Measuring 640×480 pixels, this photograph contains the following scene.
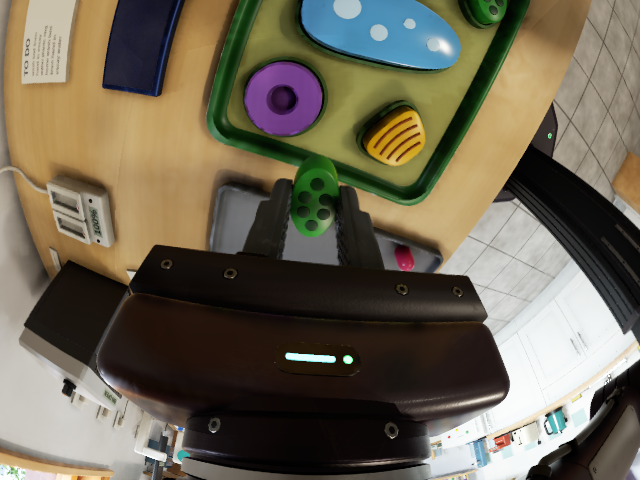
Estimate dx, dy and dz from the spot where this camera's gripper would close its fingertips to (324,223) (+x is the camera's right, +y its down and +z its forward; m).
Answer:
(0.006, 0.017, -0.002)

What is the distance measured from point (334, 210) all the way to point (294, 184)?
2.8 centimetres

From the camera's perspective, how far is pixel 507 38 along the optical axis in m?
0.124

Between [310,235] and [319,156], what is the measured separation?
49 mm

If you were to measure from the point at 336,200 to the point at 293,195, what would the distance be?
2.5 centimetres

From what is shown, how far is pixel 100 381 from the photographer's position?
0.243 metres

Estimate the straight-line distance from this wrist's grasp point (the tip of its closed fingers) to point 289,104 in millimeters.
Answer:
73

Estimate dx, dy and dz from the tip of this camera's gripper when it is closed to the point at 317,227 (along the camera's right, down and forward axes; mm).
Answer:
(2, 20, -2)

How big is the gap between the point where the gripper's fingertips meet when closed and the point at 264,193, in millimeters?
82

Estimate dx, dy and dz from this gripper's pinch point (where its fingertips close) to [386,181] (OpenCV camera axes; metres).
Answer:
(0.062, -0.024, 0.059)

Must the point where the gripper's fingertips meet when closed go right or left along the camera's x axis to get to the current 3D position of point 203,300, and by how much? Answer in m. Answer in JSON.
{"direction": "left", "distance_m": 0.027}

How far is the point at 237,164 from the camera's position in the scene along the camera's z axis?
8.64 inches

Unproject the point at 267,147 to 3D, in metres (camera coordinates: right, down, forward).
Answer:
(-0.041, -0.073, 0.194)

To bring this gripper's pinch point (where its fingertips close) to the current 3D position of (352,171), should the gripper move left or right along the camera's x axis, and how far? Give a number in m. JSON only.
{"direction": "right", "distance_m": 0.031}

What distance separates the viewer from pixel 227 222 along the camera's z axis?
0.826ft

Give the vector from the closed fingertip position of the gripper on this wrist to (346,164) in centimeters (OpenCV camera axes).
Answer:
(2.6, -3.6, 5.1)

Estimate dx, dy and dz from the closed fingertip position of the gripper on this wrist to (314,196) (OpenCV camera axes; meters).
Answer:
(0.000, 0.003, -0.014)

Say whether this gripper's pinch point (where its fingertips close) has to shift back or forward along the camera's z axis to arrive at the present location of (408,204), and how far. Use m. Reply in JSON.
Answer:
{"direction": "forward", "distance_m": 0.061}

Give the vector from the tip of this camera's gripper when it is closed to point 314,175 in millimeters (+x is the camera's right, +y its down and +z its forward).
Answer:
(1, -8, -22)

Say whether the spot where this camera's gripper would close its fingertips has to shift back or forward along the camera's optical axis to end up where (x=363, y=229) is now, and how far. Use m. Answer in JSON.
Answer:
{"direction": "back", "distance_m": 0.041}
